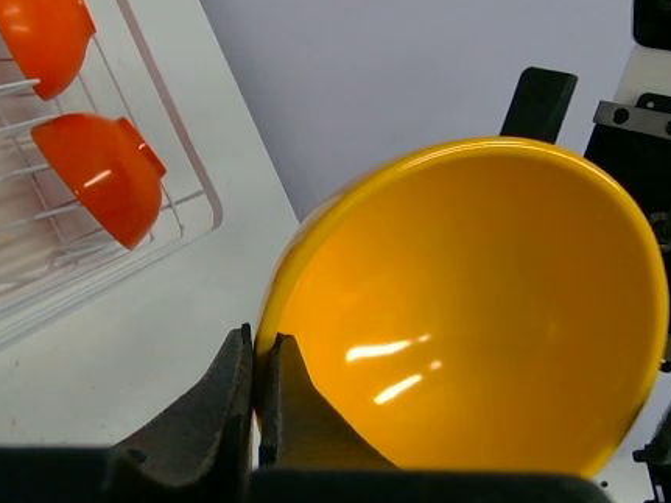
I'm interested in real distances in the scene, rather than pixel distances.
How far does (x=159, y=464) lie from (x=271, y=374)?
48 millimetres

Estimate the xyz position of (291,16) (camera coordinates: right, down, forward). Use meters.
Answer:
(-0.057, -0.303, 0.793)

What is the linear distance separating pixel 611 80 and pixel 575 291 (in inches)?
23.79

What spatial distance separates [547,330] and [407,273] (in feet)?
0.153

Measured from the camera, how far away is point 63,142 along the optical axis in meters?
0.400

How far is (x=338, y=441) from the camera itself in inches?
3.20

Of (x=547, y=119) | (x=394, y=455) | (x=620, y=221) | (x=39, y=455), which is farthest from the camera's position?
(x=547, y=119)

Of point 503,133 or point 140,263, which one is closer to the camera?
point 503,133

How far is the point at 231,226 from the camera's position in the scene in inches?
27.57

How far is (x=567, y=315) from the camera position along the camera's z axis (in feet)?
0.608

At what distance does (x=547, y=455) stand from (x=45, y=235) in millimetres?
419

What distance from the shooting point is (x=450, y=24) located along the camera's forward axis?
2.411 feet

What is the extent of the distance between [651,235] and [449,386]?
0.071 metres

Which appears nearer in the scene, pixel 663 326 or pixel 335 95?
pixel 663 326

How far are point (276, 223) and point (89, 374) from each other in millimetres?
370

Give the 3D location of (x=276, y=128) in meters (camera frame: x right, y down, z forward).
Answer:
(-0.083, -0.170, 0.850)

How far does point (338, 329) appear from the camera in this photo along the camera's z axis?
0.582 ft

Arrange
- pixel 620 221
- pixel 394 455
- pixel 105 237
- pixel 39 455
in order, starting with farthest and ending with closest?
pixel 105 237
pixel 394 455
pixel 620 221
pixel 39 455

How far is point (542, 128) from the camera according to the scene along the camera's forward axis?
0.816ft

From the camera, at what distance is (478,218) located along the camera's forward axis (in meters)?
0.176

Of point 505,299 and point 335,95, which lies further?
point 335,95

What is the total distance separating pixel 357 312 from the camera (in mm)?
180

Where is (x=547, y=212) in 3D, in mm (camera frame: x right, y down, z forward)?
(57, -10, 170)
